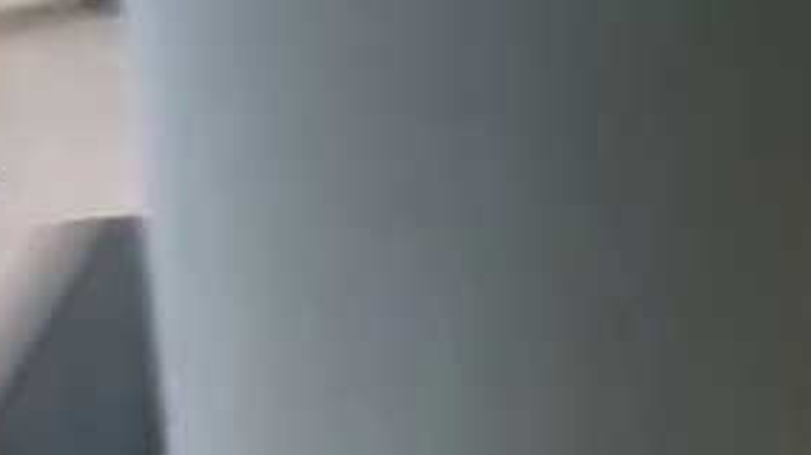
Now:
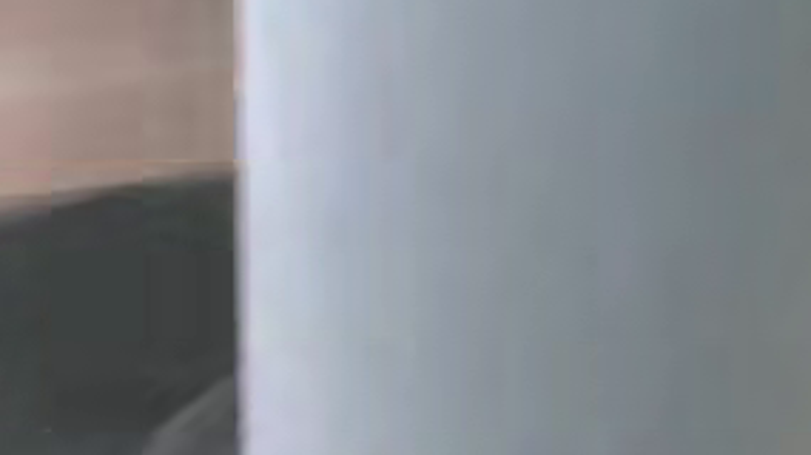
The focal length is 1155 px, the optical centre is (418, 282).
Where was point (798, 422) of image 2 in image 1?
out of view
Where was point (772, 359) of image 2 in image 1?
out of view
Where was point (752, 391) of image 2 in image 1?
out of view
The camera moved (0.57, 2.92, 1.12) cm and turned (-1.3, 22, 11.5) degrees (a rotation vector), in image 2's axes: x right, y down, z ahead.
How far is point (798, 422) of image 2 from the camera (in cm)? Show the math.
In image 1: out of view, so can't triangulate
Estimated depth ≈ 5.5 cm
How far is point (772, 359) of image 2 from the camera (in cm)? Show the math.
In image 1: out of view, so can't triangulate
Estimated depth ≈ 5.4 cm
